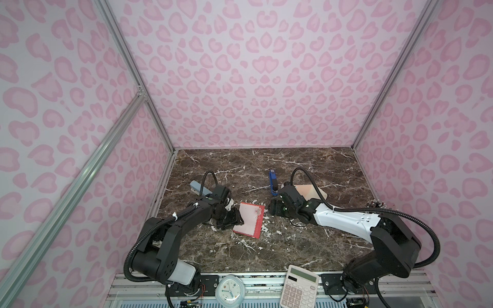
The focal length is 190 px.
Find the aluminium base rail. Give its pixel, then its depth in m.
(262, 286), 0.755 m
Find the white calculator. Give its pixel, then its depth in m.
(300, 289), 0.721 m
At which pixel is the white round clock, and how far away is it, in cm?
(230, 290), 71.3 cm
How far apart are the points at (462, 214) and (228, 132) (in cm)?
106.9
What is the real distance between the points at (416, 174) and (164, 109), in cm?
125.4
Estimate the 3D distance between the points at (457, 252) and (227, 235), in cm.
84.6
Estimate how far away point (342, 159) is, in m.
1.18
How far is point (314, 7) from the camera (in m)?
0.74
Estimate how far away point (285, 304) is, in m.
0.70
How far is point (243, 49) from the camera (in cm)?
84.5
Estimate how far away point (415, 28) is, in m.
0.76
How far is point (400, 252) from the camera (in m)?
0.44
